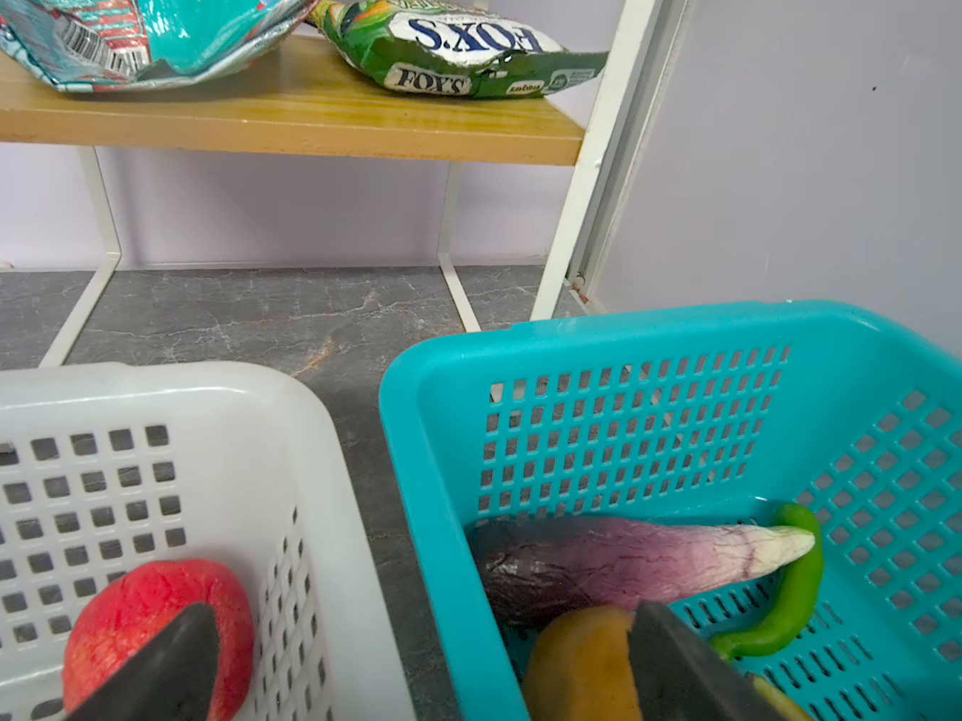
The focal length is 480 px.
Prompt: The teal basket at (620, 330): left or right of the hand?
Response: Right.

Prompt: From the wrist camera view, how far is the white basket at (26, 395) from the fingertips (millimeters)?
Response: 135 millimeters.

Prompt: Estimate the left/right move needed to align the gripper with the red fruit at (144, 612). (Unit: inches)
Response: Left by 3.4 inches.

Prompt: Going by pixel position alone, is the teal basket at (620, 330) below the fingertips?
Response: No.

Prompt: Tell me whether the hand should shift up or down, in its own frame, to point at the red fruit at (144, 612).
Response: Down.

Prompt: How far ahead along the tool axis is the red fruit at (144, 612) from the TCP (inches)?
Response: 1.6 inches.

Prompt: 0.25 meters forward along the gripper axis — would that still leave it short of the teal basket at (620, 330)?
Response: No.

